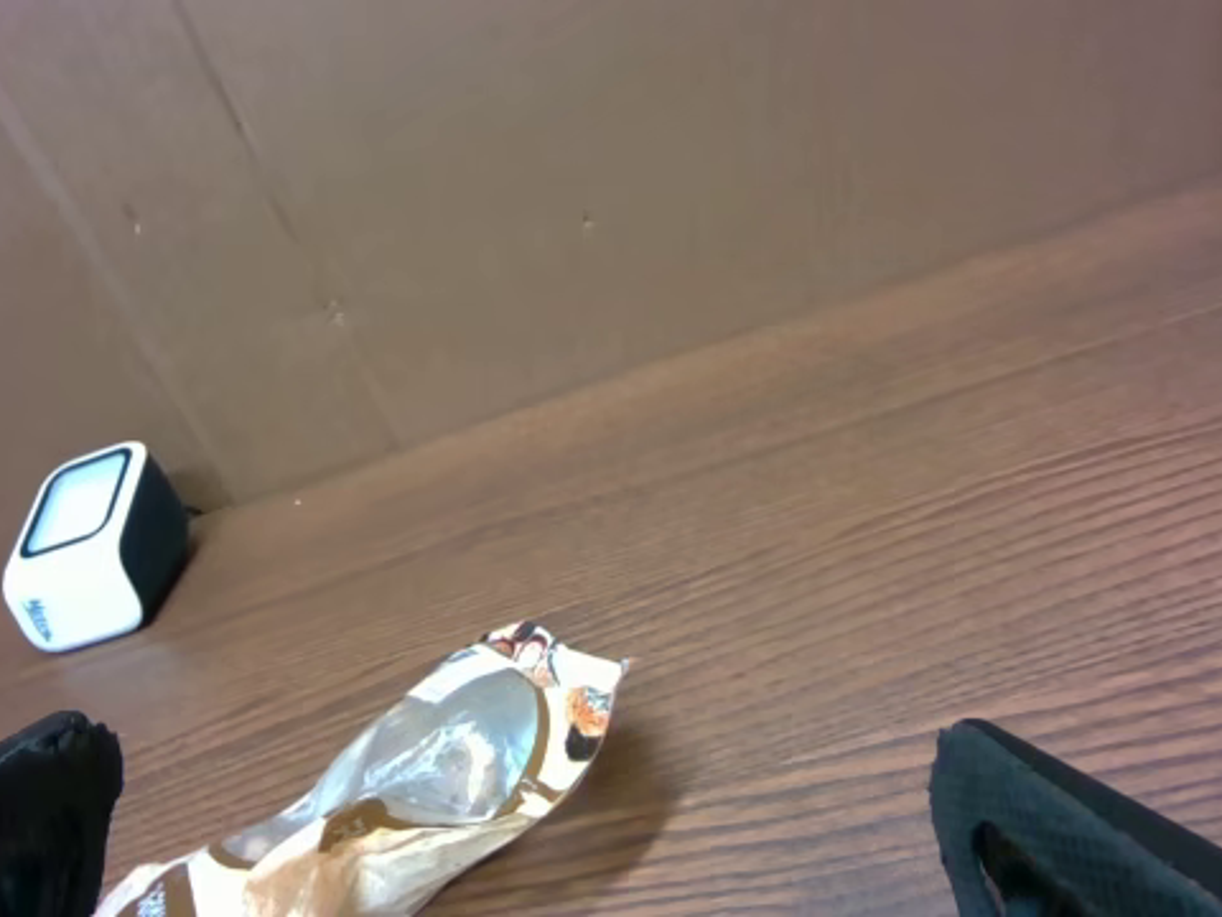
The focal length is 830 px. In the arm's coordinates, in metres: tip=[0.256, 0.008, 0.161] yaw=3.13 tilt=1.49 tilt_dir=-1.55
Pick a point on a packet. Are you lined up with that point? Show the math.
Packet: pixel (472, 760)
Spot straight below the gripper: below the image
Gap right in the image ≈ -0.071 m
Gap up in the image ≈ 0.121 m
Image right, in the arm's axes = (cos(yaw), sin(yaw)) = (cos(3.13), sin(3.13)) = (-1.000, 0.012)
Image up, in the arm's axes = (-sin(yaw), cos(yaw)) = (-0.012, -1.000)
Move = gap right × image right + gap up × image up = -0.071 × (-1.000, 0.012) + 0.121 × (-0.012, -1.000) = (0.070, -0.122) m
Goal = tip + move = (0.256, 0.008) + (0.070, -0.122) = (0.326, -0.114) m
Distance to move = √(0.070² + (-0.122)²) = 0.141 m
Lined up (within 0.02 m)? 0.141 ≥ 0.02, so no
